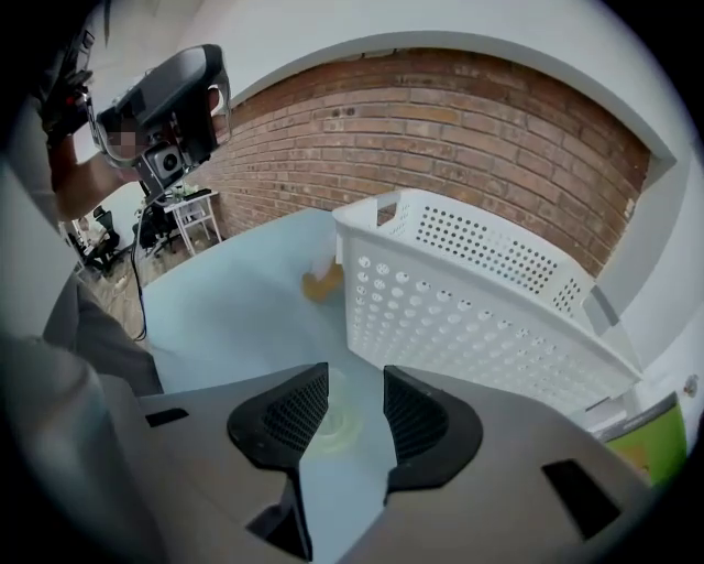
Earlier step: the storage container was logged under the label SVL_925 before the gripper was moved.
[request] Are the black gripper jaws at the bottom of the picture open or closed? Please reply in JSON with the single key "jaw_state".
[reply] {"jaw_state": "open"}
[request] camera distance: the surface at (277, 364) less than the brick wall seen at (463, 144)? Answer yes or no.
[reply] Yes
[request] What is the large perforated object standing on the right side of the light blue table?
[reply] A white plastic basket
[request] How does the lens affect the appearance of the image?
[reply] The wide-angle lens curves straight lines and leaves the corners of the image dark.
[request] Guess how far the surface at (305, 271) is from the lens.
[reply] Approx. 0.420 meters
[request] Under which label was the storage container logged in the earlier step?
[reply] SVL_925
